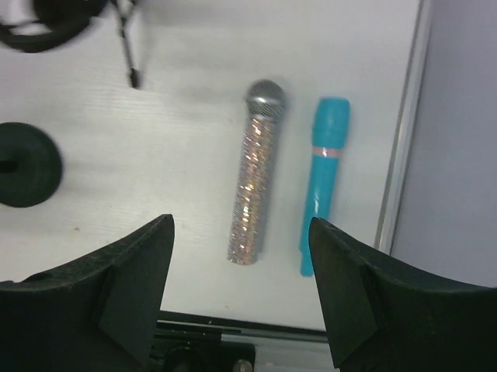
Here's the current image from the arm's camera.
Going 0.1 m along the direction the fingers point: short of the round-based stand at pixel [29, 156] still?
A. Yes B. No
Answer: A
Is the round-based stand at pixel [29, 156] on the left or right of the gripper as seen in the photo?
A. left B. right
Answer: A
